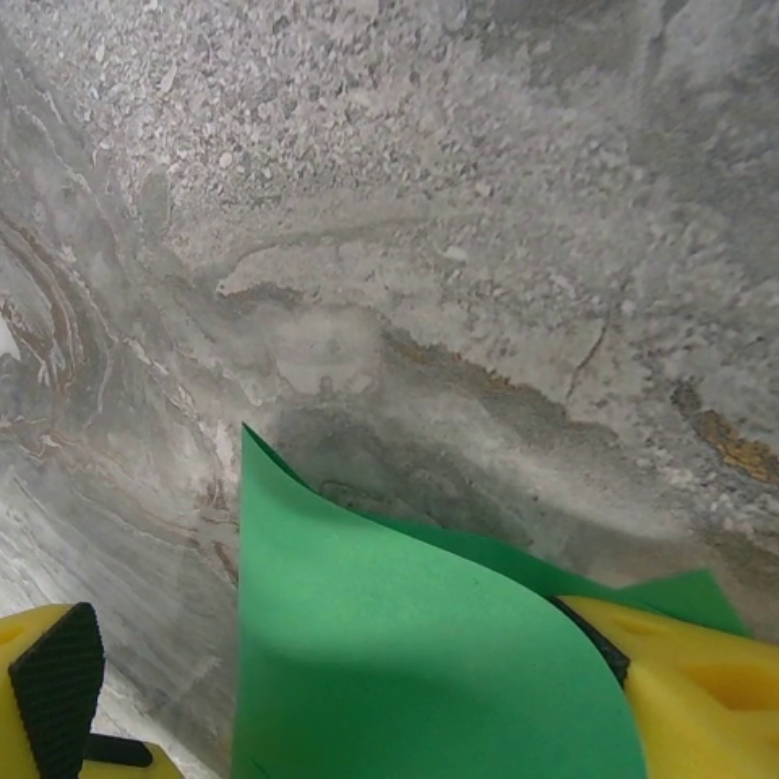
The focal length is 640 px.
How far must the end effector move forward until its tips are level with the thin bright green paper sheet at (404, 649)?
roughly 0.013m
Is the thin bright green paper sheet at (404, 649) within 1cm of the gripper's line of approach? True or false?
false
